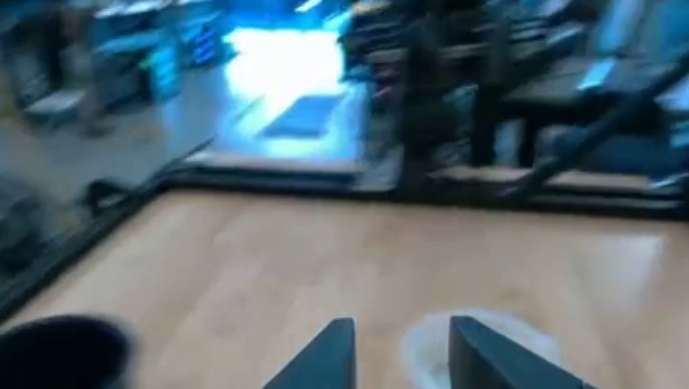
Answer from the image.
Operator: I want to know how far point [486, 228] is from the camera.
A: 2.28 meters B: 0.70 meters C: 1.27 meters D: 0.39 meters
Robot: B
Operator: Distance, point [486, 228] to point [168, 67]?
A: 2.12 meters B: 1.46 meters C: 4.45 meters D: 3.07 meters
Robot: C
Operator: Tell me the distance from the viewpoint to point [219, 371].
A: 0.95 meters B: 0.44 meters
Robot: B
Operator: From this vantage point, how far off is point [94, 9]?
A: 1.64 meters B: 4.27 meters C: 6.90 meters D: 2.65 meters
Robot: B
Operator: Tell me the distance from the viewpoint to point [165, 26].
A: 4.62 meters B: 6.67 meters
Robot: A
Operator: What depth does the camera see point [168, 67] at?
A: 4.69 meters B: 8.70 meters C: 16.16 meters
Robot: A
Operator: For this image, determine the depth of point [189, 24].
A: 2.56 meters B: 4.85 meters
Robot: B
